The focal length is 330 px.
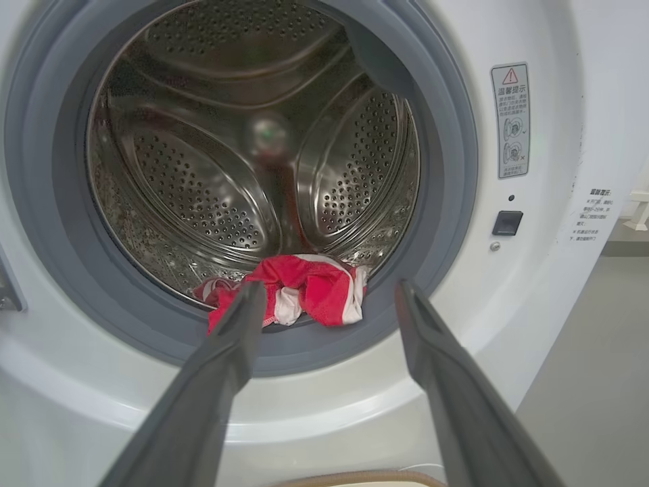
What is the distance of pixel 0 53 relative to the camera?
0.547 ft

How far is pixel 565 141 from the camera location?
0.23 metres

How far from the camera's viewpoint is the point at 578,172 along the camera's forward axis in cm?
23.8

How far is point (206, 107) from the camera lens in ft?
1.61

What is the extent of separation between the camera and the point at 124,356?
0.28 m

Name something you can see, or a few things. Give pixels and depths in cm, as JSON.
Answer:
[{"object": "clothes", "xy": [315, 298], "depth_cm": 34.1}]

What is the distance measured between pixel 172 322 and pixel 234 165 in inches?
12.73

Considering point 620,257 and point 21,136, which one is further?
point 620,257

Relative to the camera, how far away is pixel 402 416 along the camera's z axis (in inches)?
13.81

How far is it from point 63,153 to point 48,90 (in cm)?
4.3

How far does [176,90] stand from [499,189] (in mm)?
443

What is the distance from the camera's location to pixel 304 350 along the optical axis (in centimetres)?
31.5

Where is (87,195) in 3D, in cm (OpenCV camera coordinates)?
(-18.3, -3.7, 25.1)

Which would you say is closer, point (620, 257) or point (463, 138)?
point (463, 138)

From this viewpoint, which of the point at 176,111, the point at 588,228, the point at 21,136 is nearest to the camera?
the point at 21,136

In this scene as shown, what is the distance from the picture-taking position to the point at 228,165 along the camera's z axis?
1.801 ft

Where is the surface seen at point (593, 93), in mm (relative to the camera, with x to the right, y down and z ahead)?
(180, -100, 209)

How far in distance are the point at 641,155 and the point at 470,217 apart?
13.5cm
